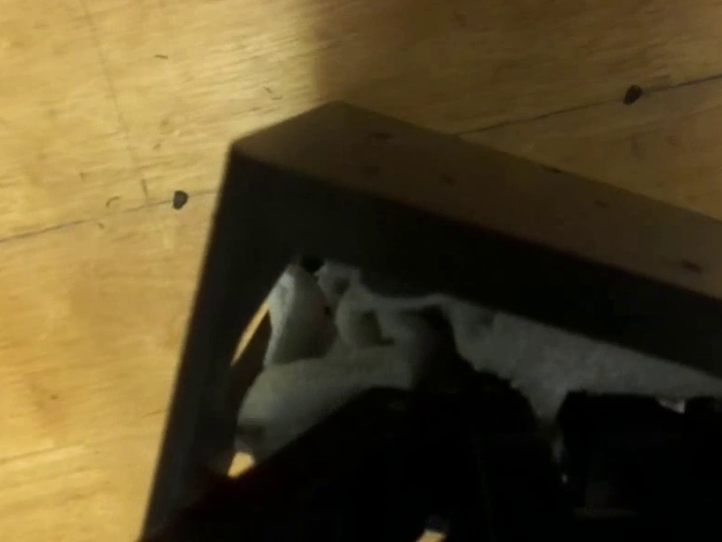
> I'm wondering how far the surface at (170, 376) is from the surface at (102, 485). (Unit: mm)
53
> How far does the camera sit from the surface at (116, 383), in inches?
9.6
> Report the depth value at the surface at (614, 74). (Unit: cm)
20.3
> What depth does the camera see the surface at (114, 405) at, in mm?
247
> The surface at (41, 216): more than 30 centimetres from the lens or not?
No
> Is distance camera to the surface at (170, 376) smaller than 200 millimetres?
No
